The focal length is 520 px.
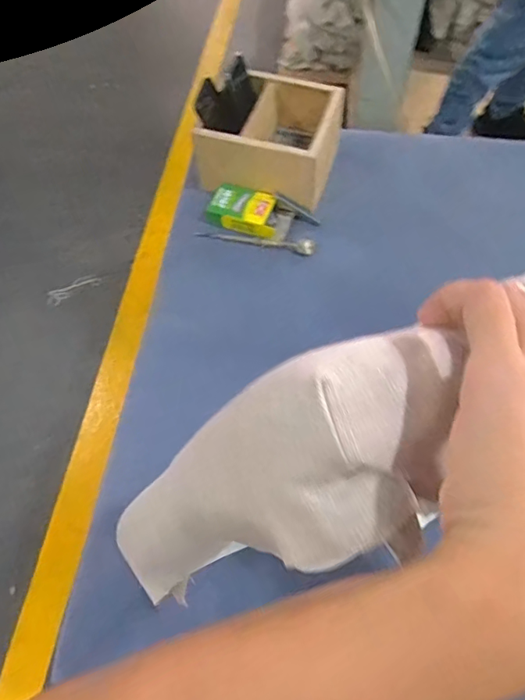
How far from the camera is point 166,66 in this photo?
2575mm

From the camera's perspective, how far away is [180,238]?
0.909 metres

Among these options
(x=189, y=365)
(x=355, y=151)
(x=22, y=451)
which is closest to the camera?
(x=189, y=365)

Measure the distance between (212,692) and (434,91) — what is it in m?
1.719

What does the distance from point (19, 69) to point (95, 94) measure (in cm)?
30.4

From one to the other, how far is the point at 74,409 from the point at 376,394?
1569 millimetres

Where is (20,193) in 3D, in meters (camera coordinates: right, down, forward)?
(-0.915, -0.593, 1.966)

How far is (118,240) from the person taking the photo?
204.9cm

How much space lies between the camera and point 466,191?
39.47 inches

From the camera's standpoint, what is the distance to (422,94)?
159.7cm

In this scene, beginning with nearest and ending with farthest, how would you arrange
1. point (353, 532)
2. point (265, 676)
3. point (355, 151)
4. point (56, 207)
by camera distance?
point (265, 676)
point (353, 532)
point (355, 151)
point (56, 207)

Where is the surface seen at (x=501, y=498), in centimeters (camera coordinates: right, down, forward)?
(8.0, 5.0, 17.4)

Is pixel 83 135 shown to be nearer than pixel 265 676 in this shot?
No

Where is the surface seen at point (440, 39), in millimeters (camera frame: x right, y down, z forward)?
(676, -1181, 1975)

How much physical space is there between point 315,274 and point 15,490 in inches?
45.38

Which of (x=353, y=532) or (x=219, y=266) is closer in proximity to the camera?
(x=353, y=532)

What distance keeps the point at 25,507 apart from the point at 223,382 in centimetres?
96.9

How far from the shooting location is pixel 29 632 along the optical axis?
131.7 cm

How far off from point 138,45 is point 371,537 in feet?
9.085

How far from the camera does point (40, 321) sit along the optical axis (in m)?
1.823

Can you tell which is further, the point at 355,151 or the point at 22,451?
the point at 22,451

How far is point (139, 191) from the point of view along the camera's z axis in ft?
7.113

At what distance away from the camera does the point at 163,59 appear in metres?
2.564
